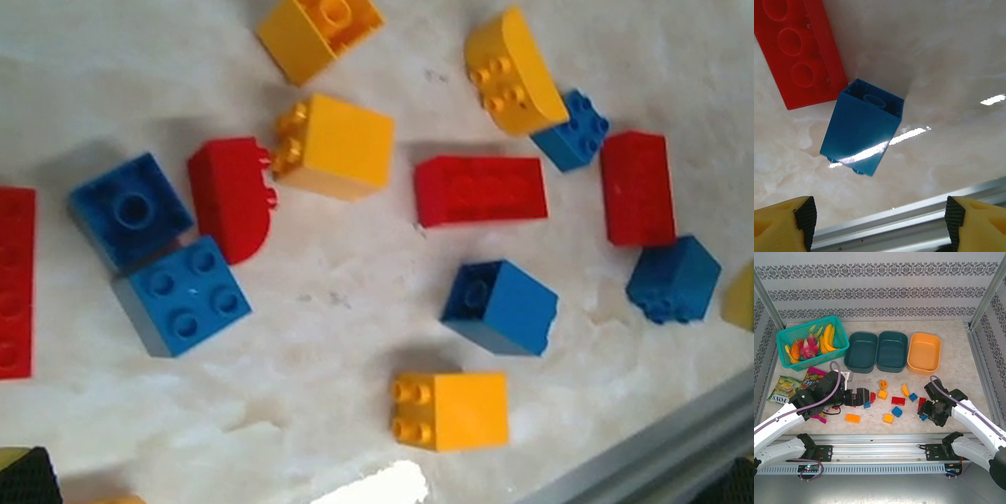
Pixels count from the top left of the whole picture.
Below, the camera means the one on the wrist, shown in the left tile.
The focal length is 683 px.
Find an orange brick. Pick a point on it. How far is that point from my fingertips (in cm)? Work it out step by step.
Where the fingertips would meet: pixel (390, 486), depth: about 9.4 cm
Orange brick: pixel (450, 411), depth: about 28.5 cm
Forward = object depth - fingertip depth = 28.5 - 9.4 = 19.1 cm
Right of the fingertips: about 2.7 cm
Down from the fingertips: about 3.8 cm
Straight-line distance = sqrt(forward^2 + right^2 + down^2) = sqrt(19.1^2 + 2.7^2 + 3.8^2) = 19.7 cm
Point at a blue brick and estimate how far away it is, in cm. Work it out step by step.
Location: (500, 305)
Edge pixels: (452, 289), (551, 325)
Size in the image = sqrt((551 - 452)^2 + (325 - 289)^2) = 105 px
Actual size: about 4.9 cm
Depth = focal length * actual size / size in the image = 683 * 4.9 / 105 = 31.9 cm
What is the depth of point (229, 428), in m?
0.27
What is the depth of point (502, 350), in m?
0.33
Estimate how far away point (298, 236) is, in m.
0.30
